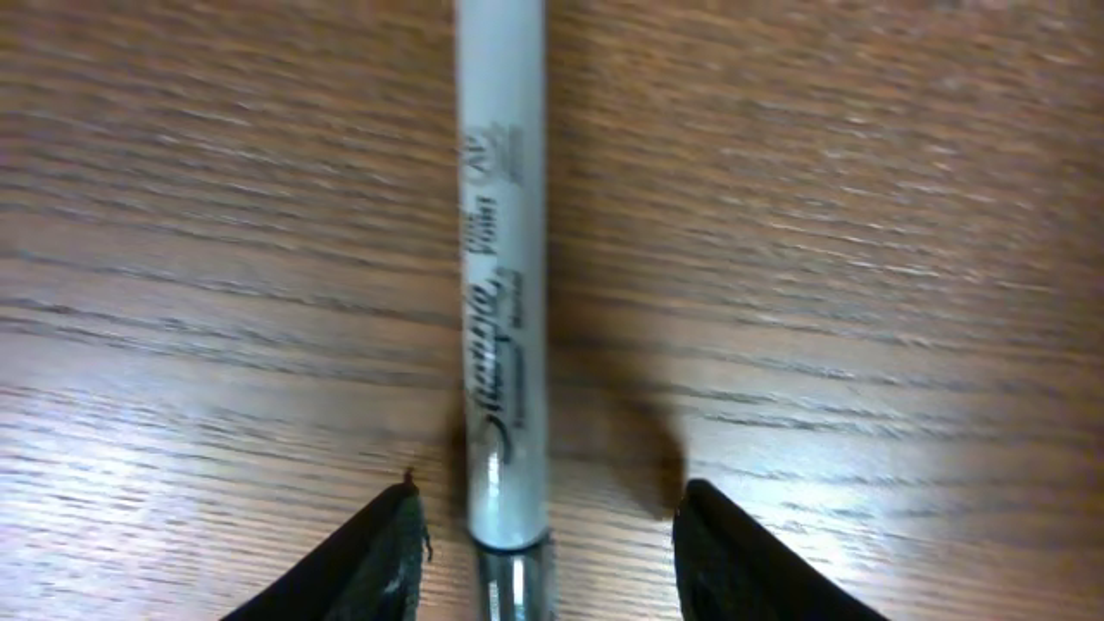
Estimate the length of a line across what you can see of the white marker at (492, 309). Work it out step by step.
True span ≈ 1.1 cm
Opposite edges: (464, 310), (543, 309)
Apparent span = √((543 − 464)² + (310 − 309)²) = 79 px
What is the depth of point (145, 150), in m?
0.081
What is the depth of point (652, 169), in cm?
8.4
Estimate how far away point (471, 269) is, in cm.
7.7
